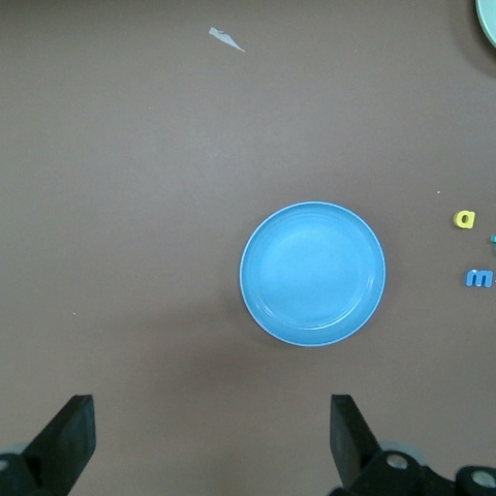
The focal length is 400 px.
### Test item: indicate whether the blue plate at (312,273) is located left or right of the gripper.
Right

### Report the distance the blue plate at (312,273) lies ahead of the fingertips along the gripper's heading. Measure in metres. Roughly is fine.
Roughly 0.39 m

